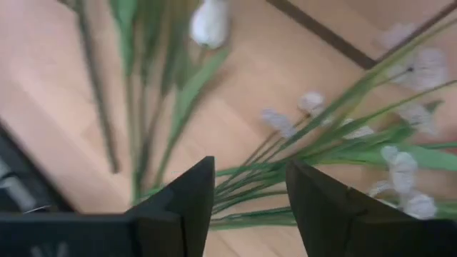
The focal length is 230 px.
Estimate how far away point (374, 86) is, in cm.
19.9
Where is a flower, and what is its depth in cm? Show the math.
Location: (210, 22)
Endpoints: (191, 24), (229, 24)
Span in the image = 229 - 191 = 38 px
Actual span ≈ 3.4 cm
Distance from the camera = focal length · actual span / span in the image = 230 · 3.4 / 38 = 20.6 cm
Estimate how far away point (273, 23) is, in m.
0.21
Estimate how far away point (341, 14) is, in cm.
20.7
